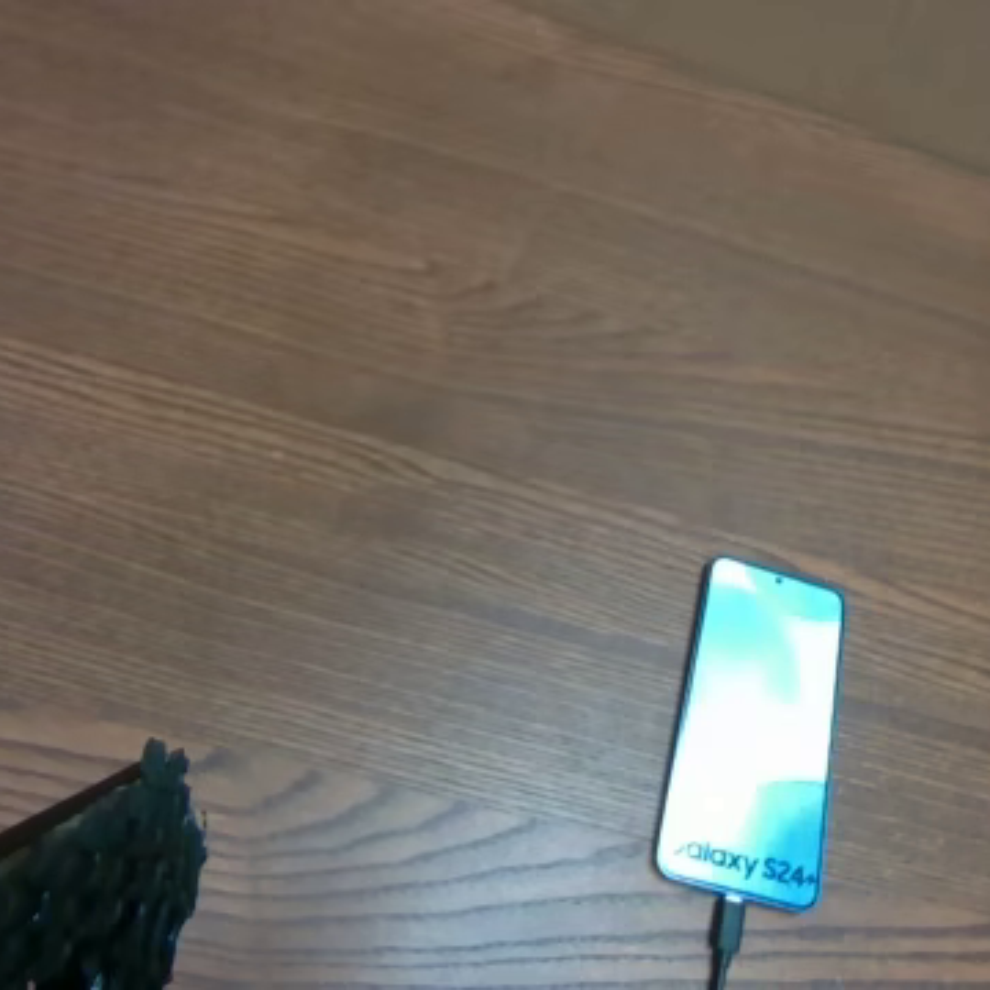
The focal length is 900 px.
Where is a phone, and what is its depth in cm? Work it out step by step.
Position in the image: (749, 771)
Endpoints: (734, 893), (780, 572)
Apparent size = sqrt((780 - 734)**2 + (893 - 572)**2) = 324 px
Physical size ~ 15.5 cm
Distance = focal length * physical size / apparent size = 900 * 15.5 / 324 = 43.1 cm
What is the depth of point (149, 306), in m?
0.452
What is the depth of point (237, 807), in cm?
35.8
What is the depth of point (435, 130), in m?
0.562
